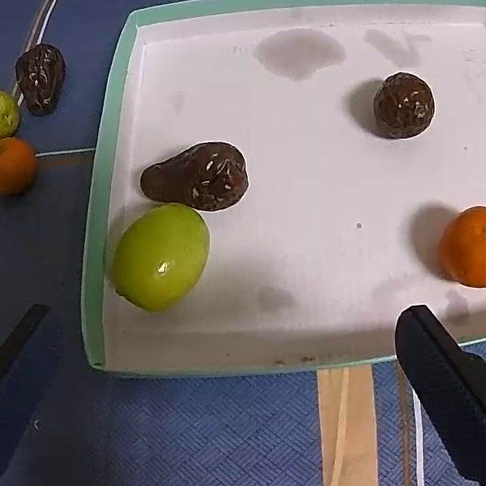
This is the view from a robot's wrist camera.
The gripper's maximum opening is 2 cm. Is the green apple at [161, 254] too wide to go between the fingers?
yes

For the green apple to end up at the white tray at [325, 248], does it shift right or left?
right

